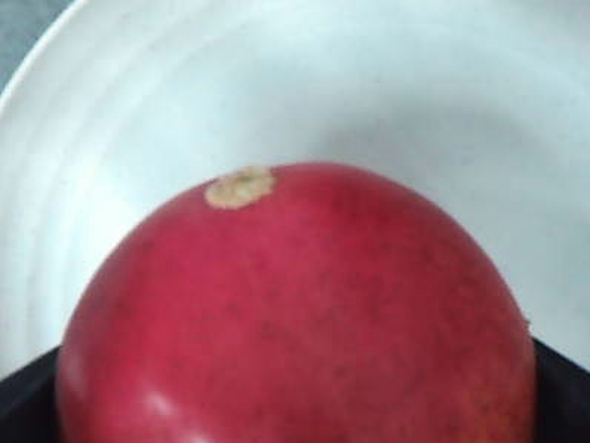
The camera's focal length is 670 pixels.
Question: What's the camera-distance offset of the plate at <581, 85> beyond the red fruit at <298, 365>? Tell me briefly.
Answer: Roughly 2.8 inches farther from the camera.

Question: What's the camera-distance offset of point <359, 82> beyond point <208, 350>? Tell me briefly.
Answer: Roughly 3.1 inches farther from the camera.

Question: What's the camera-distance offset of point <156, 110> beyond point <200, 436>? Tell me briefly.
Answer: Roughly 3.7 inches farther from the camera.

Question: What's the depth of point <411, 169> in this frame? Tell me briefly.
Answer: The camera is 6.4 inches from point <411, 169>.

